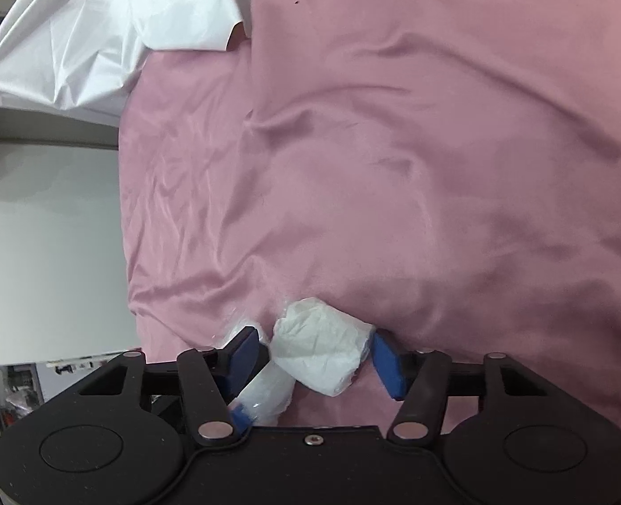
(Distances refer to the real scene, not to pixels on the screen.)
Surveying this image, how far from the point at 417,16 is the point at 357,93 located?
0.05 m

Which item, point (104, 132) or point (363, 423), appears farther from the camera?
point (104, 132)

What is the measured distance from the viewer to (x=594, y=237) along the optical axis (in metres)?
0.08

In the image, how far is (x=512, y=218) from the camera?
4.18 inches

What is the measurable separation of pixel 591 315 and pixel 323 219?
0.14m

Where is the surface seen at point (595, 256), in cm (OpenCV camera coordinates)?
(9.6, 0.1, 8.1)

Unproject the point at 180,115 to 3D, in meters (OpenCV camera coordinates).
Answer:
(-0.134, -0.141, 0.304)

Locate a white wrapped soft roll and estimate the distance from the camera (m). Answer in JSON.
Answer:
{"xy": [320, 348], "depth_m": 0.139}

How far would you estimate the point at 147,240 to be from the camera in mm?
379

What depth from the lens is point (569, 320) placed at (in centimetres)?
8.9

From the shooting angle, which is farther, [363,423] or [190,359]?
[363,423]

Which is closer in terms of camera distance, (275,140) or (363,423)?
(363,423)

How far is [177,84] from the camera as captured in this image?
1.013 ft

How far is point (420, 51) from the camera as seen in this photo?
125 mm

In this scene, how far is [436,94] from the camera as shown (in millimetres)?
125

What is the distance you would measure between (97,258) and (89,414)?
146.1 centimetres

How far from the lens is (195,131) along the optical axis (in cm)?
28.2

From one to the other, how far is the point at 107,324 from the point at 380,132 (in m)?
1.42

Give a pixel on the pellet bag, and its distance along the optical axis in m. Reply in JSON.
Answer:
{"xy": [261, 388], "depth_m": 0.156}
